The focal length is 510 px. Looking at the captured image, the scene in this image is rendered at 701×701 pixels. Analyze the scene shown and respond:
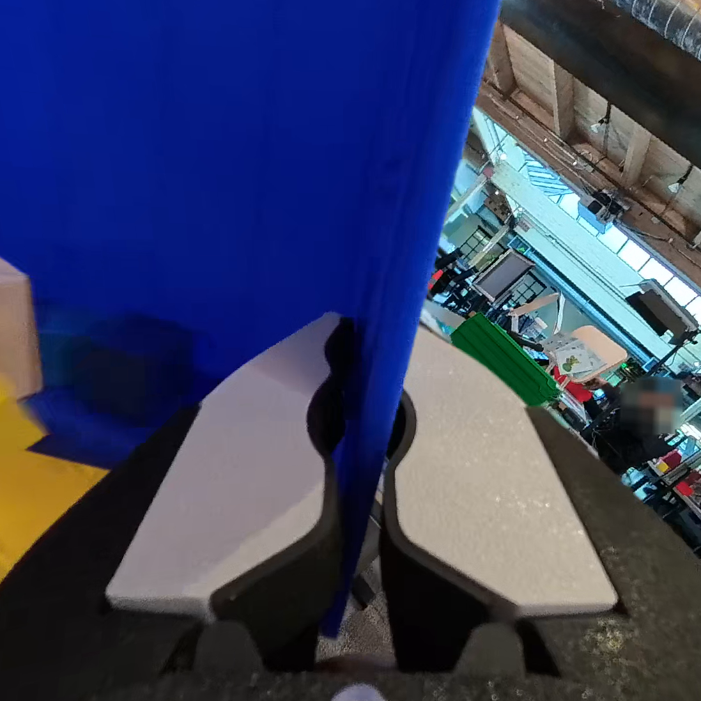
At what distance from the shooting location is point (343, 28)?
0.140 m

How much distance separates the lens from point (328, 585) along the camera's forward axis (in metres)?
0.075

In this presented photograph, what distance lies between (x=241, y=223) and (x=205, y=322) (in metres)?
0.040

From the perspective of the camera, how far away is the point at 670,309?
6.908ft

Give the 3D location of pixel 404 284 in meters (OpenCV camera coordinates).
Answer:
(0.010, -0.012, 0.092)

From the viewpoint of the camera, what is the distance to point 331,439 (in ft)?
0.343

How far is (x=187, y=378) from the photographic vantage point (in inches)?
7.18

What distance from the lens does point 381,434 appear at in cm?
8.9

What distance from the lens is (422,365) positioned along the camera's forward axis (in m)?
0.105

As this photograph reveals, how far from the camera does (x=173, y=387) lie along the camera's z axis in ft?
0.577

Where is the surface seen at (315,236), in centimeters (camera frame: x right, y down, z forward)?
(-1.0, -3.4, 15.6)

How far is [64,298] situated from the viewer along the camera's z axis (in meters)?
0.186

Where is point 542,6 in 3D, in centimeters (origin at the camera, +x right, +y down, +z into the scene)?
(140.8, -250.8, 377.3)

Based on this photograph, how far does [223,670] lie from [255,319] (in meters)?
0.127
